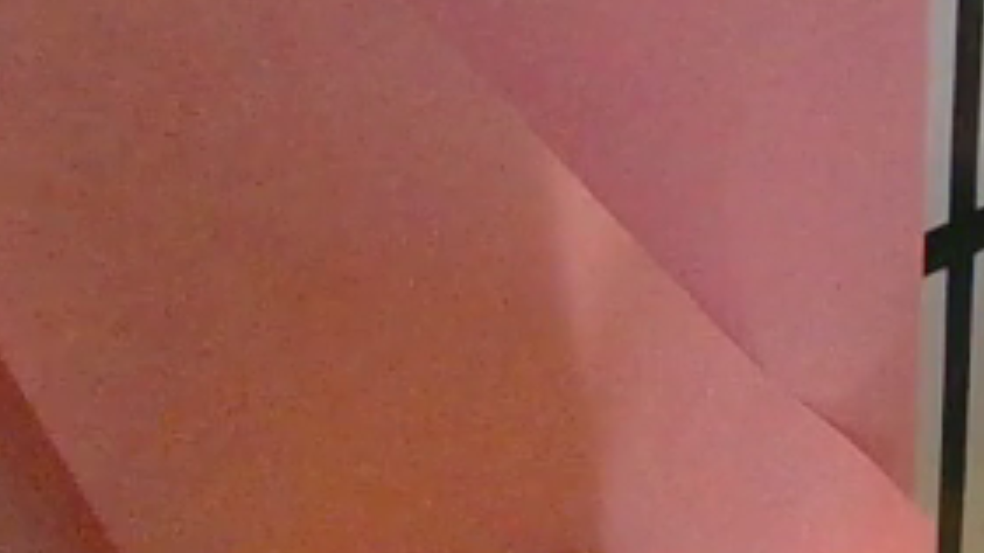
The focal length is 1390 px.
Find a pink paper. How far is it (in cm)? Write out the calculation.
Location: (348, 358)
Edge pixels: (103, 519), (512, 110)
Size in pixels = sqrt((512 - 103)^2 + (519 - 110)^2) = 578 px
Physical size: about 3.1 cm
Distance = focal length * physical size / size in pixels = 1390 * 3.1 / 578 = 7.5 cm
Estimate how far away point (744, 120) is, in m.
0.096
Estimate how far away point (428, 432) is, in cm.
8.1
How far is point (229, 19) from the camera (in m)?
0.069
